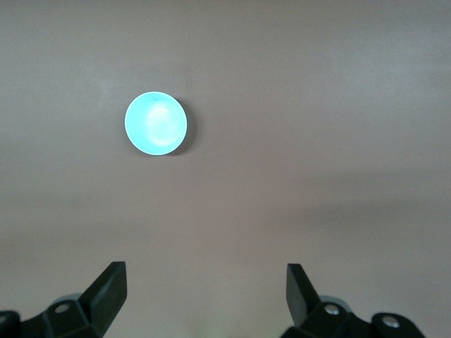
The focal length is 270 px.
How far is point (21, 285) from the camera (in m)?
0.636
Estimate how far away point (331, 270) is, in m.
0.610
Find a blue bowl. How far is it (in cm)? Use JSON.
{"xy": [156, 117], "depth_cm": 55.4}
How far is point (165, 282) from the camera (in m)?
0.626
